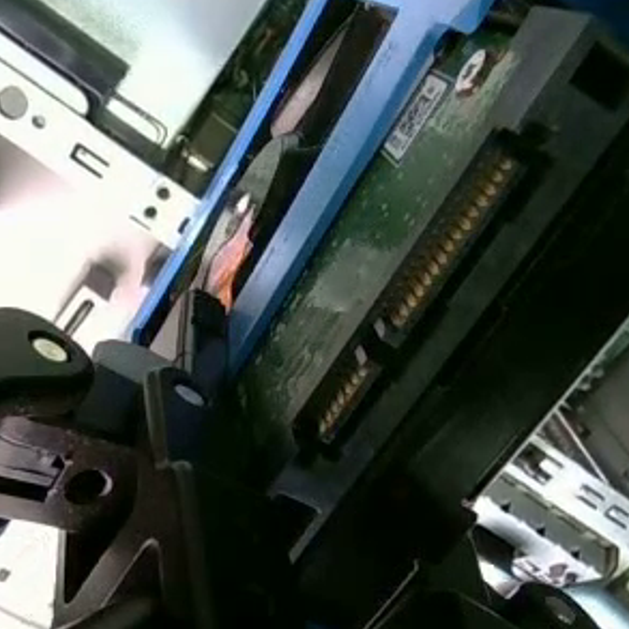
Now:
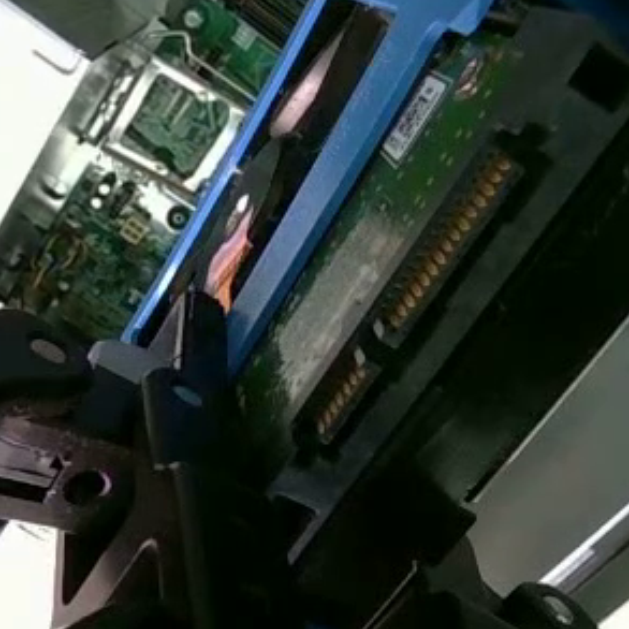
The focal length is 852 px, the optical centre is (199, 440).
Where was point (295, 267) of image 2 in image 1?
moved
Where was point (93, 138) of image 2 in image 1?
out of view
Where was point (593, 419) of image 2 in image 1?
out of view
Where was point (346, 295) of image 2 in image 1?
moved
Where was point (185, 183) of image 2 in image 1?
out of view
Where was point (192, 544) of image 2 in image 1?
on the gripper
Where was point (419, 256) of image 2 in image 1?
on the gripper
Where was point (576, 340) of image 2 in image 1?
on the gripper
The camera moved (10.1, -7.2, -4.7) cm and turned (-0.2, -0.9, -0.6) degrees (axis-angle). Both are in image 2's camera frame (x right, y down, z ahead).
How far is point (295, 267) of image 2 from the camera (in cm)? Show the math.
In image 1: it moved, so can't triangulate
Estimated depth ~ 13.6 cm
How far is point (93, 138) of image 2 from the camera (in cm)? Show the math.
In image 1: out of view, so can't triangulate
Estimated depth ~ 37.6 cm
